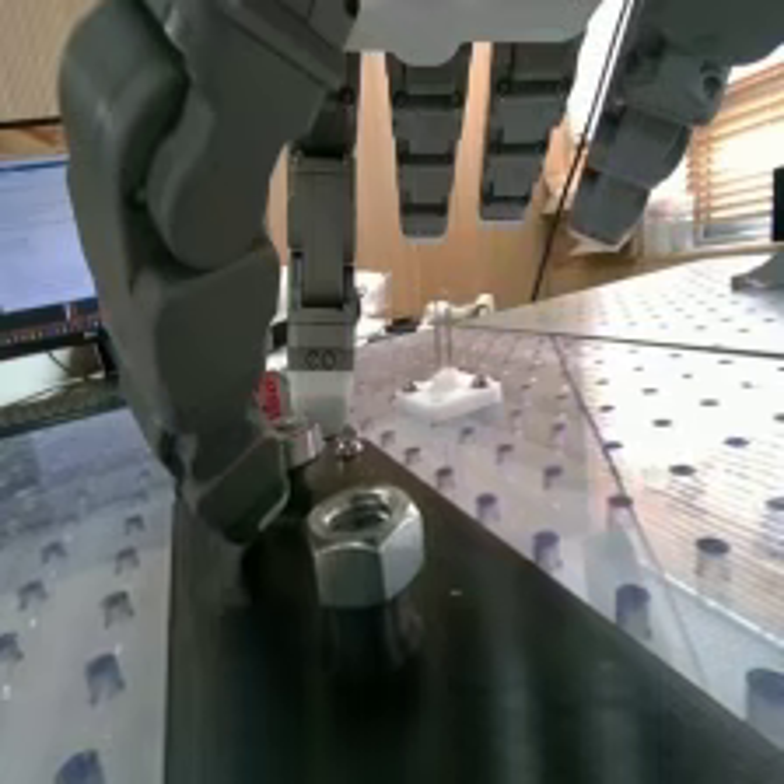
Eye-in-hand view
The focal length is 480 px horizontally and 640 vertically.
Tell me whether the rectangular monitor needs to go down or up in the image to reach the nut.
down
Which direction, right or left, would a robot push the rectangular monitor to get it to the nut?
right
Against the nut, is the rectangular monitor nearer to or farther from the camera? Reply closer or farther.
farther
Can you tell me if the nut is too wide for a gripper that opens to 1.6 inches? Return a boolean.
false
